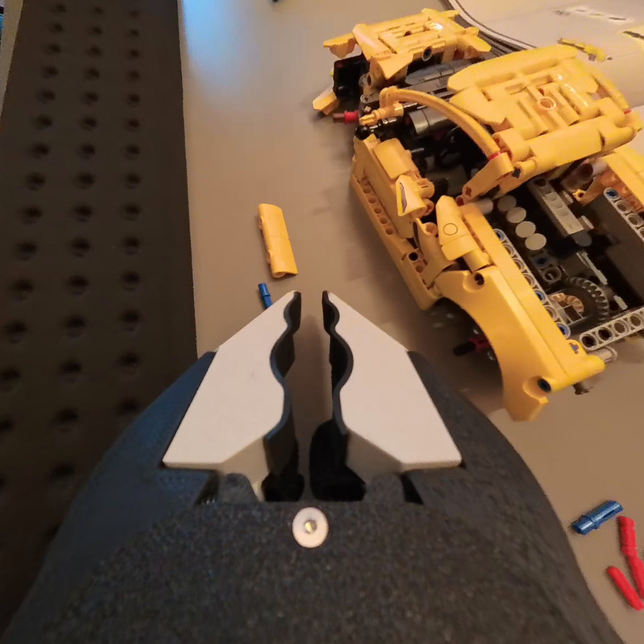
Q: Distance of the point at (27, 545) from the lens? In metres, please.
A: Approximately 0.106 m
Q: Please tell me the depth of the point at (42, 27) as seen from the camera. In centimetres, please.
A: Approximately 19.4 cm
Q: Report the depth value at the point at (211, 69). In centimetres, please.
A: Approximately 22.7 cm
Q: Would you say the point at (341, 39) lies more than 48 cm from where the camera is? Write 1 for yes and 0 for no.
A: 0
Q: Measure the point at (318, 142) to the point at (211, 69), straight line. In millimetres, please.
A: Approximately 109 mm
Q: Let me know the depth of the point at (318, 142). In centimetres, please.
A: Approximately 20.7 cm
